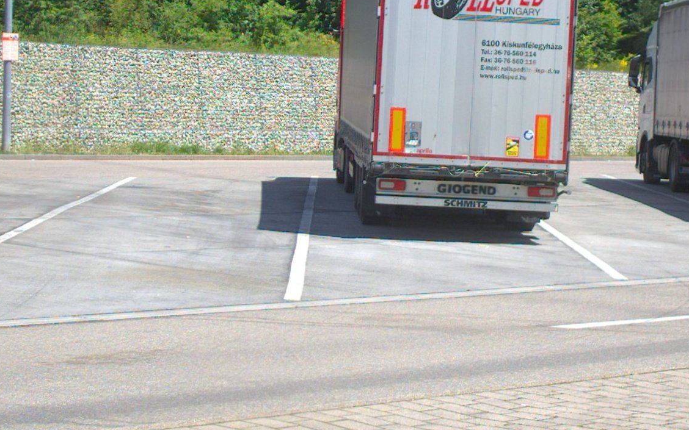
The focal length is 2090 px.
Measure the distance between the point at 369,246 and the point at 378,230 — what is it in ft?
8.44

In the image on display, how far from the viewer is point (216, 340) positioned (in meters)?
15.2

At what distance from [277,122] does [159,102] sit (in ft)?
13.1

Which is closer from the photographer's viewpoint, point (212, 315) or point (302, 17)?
point (212, 315)

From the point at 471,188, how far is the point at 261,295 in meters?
7.99

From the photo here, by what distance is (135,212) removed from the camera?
29612mm

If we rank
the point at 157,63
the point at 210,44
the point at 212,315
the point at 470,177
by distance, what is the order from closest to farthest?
the point at 212,315
the point at 470,177
the point at 157,63
the point at 210,44

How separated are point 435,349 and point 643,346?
4.95ft

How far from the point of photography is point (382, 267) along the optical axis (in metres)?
22.7

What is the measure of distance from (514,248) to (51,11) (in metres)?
28.5

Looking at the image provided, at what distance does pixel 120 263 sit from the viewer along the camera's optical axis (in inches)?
865

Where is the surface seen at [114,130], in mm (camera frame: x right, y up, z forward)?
(-5554, 2030, 50542)

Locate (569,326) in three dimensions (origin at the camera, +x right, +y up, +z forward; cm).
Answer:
(178, -88, 1658)

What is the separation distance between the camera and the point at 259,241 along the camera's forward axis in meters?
25.4

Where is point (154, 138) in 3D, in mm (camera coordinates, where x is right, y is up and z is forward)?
(-4657, 1877, 51389)

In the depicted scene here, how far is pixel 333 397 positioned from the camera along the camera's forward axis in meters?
11.7

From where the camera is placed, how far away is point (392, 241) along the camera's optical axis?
2616 cm

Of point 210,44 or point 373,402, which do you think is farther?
point 210,44

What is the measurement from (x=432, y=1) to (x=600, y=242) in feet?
12.8

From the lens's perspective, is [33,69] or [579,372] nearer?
[579,372]

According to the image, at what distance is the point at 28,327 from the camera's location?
1640cm

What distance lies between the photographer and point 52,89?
49422 millimetres

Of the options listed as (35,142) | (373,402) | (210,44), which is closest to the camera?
(373,402)
